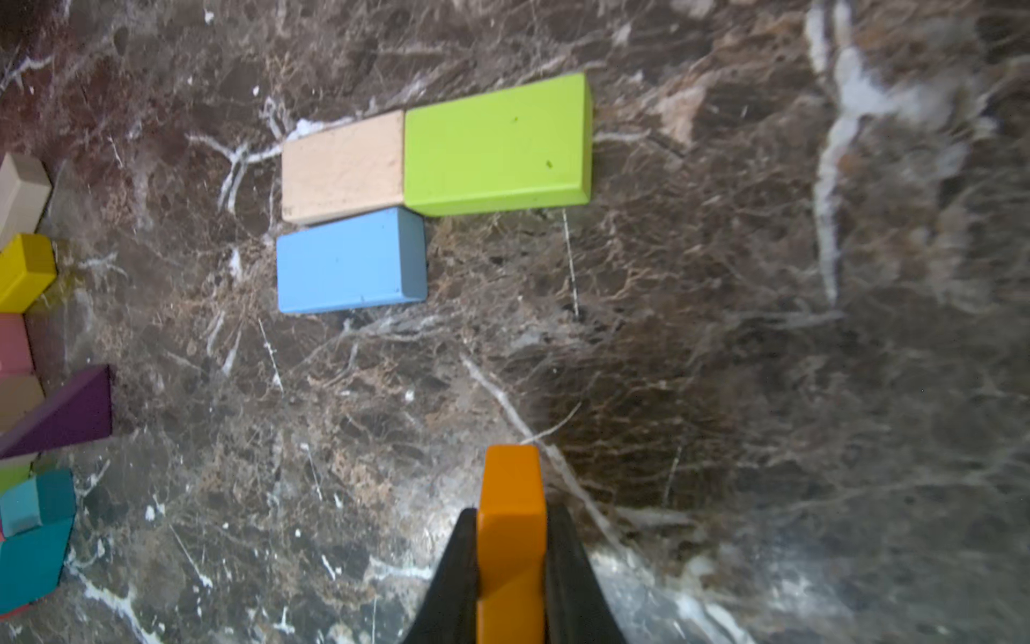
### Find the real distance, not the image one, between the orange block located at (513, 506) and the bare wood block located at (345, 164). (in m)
approx 0.121 m

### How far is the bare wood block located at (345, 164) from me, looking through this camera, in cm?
13.1 cm, roughly.

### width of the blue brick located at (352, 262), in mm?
30 mm wide.

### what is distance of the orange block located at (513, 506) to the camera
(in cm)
The depth is 7.8 cm.

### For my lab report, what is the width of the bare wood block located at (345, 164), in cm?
I'd say 3.1 cm.

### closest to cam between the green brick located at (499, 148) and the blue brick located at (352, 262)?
Going with the green brick.

